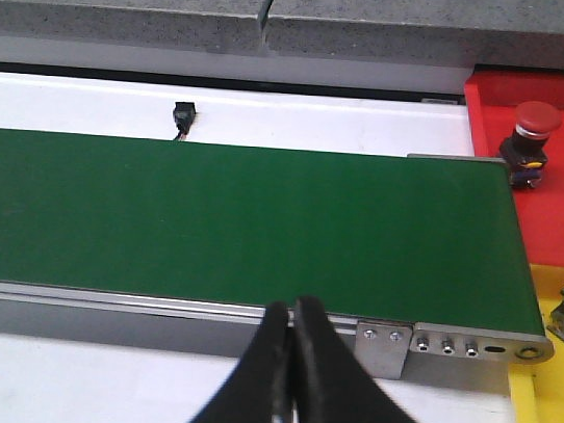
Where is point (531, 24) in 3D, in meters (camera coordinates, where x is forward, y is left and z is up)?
(0.488, -0.238, 0.179)

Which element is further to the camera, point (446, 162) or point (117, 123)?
point (117, 123)

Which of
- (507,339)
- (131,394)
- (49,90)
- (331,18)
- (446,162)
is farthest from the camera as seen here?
(49,90)

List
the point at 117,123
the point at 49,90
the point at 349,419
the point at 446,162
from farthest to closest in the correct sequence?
the point at 49,90 > the point at 117,123 > the point at 446,162 > the point at 349,419

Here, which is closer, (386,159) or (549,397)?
(549,397)

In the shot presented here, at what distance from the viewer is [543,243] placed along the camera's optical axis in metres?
0.428

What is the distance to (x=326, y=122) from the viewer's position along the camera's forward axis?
0.548 m

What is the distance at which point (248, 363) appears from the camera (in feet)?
0.281

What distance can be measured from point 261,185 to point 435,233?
131mm

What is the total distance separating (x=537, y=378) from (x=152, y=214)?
29.1 centimetres

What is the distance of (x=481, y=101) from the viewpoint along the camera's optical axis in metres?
0.550

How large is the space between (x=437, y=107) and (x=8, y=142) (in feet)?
1.382

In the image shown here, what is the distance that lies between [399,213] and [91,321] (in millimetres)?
228

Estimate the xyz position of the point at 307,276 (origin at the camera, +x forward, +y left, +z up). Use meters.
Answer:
(0.332, -0.017, -0.042)

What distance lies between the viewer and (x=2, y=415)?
0.350 meters

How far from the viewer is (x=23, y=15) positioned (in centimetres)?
55.7

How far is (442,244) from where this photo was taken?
34.6 cm

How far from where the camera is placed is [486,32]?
487mm

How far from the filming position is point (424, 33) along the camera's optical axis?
498mm

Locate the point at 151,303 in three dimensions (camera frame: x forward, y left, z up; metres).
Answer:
(0.330, 0.083, -0.059)

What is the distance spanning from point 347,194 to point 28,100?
41.1 cm

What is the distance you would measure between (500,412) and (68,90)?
54.1 cm

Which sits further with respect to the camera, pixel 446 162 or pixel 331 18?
pixel 331 18
